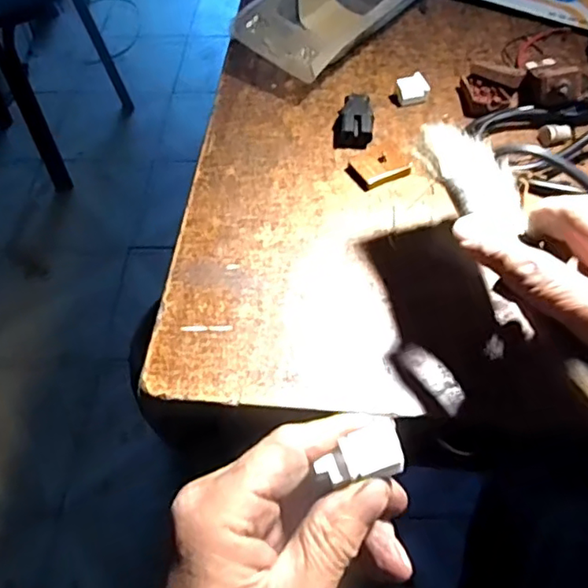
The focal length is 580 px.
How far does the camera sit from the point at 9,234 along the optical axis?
145.9 cm

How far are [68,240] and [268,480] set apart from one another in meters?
1.34

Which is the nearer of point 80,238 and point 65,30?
point 80,238

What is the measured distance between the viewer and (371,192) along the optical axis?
40.5 centimetres

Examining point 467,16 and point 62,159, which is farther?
point 62,159

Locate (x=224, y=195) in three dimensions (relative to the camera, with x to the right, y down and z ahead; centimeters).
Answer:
(-4.8, -6.9, 40.3)

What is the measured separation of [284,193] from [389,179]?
2.97 inches

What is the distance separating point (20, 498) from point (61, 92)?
1.23m

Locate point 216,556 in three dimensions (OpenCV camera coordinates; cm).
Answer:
(-2.7, 9.2, 21.3)

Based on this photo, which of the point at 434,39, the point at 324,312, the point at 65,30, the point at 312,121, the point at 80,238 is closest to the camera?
the point at 324,312

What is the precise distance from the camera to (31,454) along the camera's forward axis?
1105mm

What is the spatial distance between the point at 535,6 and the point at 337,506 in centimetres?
50.6

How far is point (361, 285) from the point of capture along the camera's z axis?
36.3cm

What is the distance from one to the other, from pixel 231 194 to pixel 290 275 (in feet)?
0.26

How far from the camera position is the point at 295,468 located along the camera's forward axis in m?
0.23

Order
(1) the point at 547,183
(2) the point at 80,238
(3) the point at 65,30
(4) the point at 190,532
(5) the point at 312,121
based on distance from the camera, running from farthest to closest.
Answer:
(3) the point at 65,30, (2) the point at 80,238, (5) the point at 312,121, (1) the point at 547,183, (4) the point at 190,532

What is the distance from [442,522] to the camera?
90.7 cm

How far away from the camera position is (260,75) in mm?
477

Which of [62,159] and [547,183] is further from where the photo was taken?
[62,159]

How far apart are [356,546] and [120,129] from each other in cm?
158.6

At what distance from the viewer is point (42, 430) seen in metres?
1.14

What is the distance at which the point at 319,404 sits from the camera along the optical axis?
1.053ft

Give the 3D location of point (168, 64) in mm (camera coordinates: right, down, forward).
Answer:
(-387, -710, 1782)
